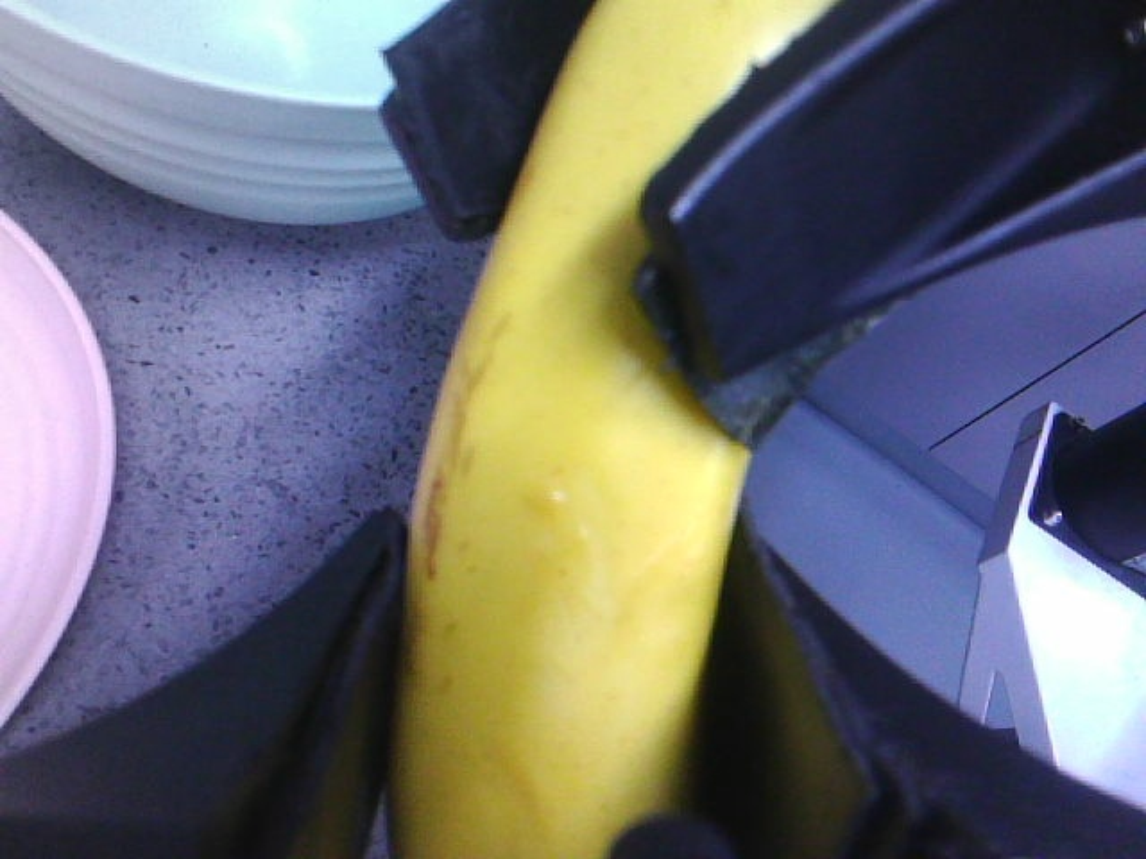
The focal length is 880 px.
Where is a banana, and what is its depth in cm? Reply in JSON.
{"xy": [579, 493], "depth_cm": 9.2}
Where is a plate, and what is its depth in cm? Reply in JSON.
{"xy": [58, 419], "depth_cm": 21.1}
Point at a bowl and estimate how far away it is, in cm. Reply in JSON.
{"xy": [233, 108], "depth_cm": 18.0}
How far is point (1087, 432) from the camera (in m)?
0.481
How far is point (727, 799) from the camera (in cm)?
10.0
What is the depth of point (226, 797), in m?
0.061
